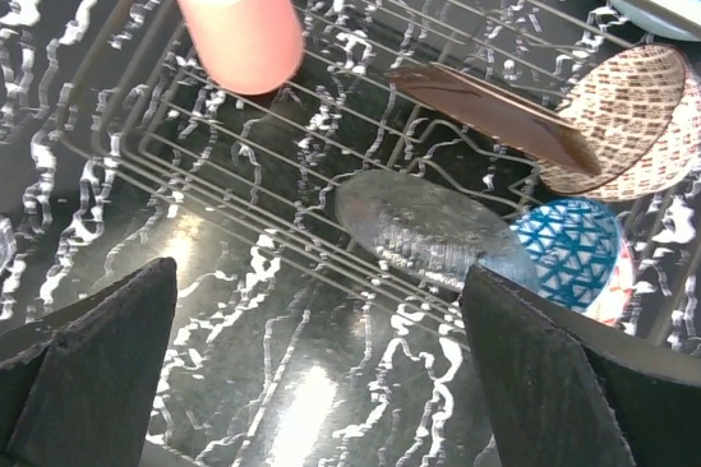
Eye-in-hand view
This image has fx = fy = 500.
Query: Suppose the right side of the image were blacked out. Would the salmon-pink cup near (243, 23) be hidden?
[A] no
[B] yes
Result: A
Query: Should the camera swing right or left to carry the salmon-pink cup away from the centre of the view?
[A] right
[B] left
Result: A
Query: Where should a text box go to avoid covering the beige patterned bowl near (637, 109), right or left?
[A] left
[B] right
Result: A
